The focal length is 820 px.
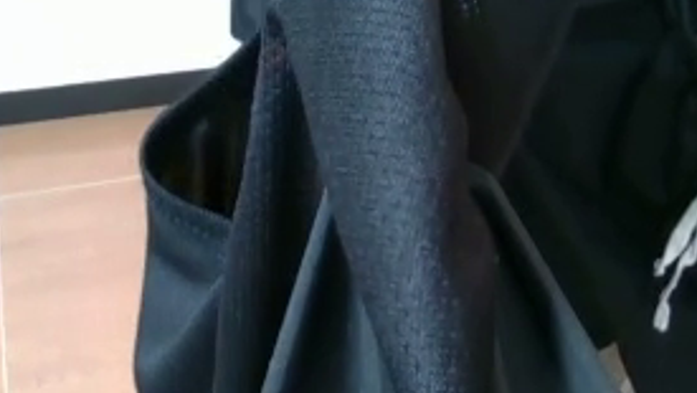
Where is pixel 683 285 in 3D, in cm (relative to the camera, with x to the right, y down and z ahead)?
(22.9, 6.1, 55.6)

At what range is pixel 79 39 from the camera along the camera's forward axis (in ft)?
5.656

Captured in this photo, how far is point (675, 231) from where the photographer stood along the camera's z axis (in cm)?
51.6

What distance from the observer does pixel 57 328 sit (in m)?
1.364

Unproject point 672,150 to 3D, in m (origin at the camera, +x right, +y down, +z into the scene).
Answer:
(0.207, -0.029, 0.520)

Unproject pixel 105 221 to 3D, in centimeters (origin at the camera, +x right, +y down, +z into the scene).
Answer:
(-46.8, 5.0, 155.8)

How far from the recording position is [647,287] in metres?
0.573

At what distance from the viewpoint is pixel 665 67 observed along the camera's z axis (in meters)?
0.499

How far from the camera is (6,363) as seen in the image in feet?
4.258

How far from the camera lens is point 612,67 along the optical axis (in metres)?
0.521

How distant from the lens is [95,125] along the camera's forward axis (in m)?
1.767

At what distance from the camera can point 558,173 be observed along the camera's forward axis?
573mm
